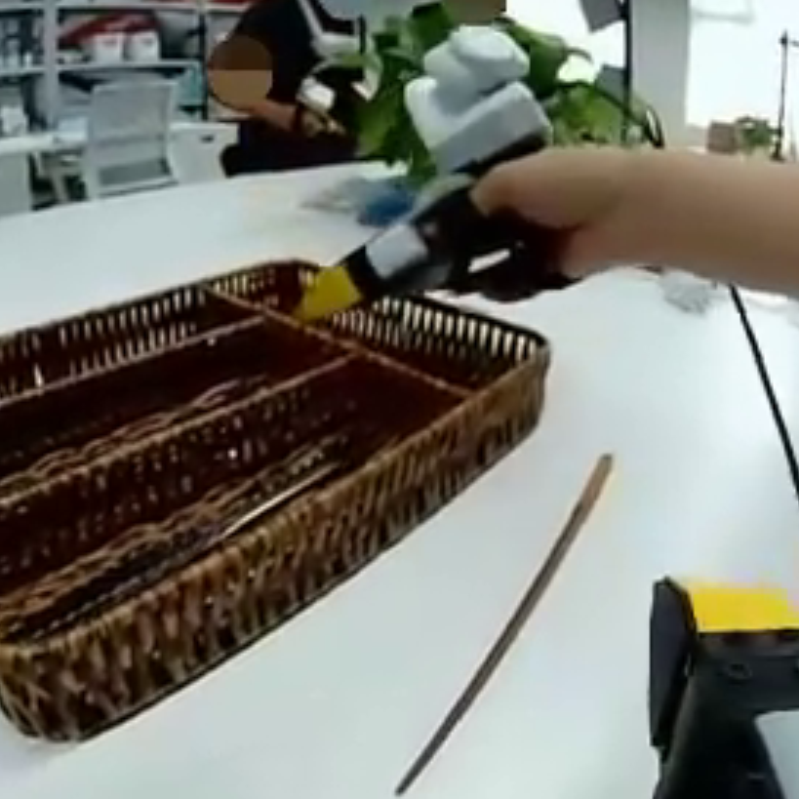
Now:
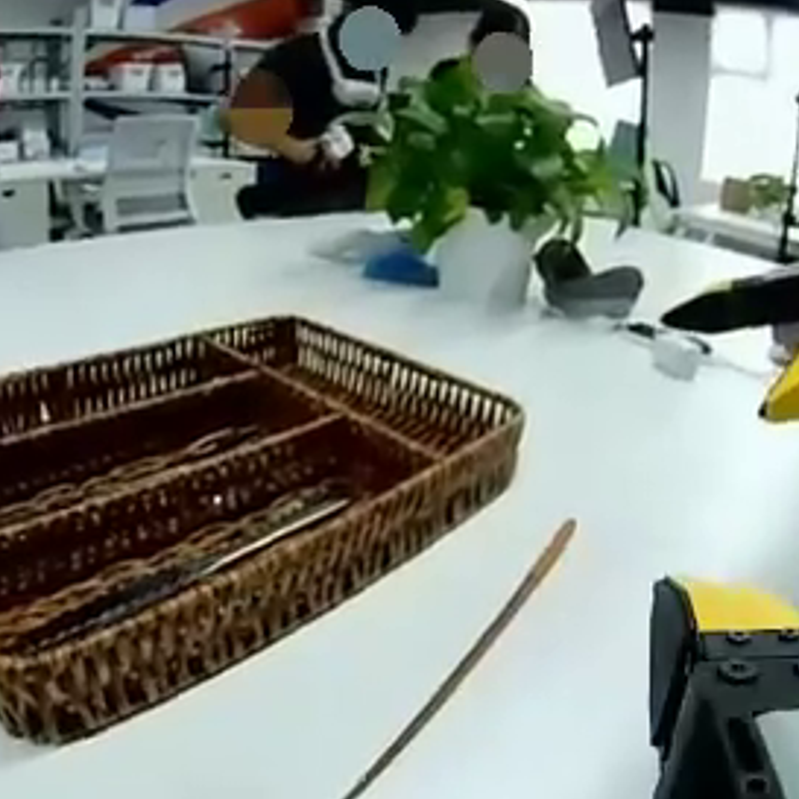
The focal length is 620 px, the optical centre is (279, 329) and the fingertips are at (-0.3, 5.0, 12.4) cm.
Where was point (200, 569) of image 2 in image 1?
[220, 530]
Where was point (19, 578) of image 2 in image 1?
[21, 553]
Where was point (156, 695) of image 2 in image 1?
[183, 674]
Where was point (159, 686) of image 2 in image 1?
[186, 664]
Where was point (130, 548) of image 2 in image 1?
[140, 512]
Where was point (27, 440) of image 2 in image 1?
[21, 403]
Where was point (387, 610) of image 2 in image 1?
[427, 560]
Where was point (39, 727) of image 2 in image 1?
[55, 723]
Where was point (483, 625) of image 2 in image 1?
[535, 567]
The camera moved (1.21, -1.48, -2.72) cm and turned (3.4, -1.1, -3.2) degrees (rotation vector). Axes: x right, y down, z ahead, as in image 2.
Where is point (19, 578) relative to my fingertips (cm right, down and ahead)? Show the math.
Match in image 1: (21, 553)
Lens distortion: too large to triangulate
Depth ≈ 26.2 cm
Right of the camera ≈ -12.5 cm
Down from the camera ≈ 11.9 cm
From the fingertips = (right, down, depth) − fingertips = (-12.5, 11.9, 26.2) − (-0.3, 5.0, 12.4) = (-12.2, 6.9, 13.8) cm
Between the fingers? no
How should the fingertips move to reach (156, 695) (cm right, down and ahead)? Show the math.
Match in image 1: (183, 674)
Lens distortion: too large to triangulate
Depth ≈ 21.8 cm
Right of the camera ≈ -5.0 cm
Down from the camera ≈ 14.9 cm
From the fingertips = (right, down, depth) − fingertips = (-5.0, 14.9, 21.8) − (-0.3, 5.0, 12.4) = (-4.7, 9.9, 9.4) cm
Between the fingers? no
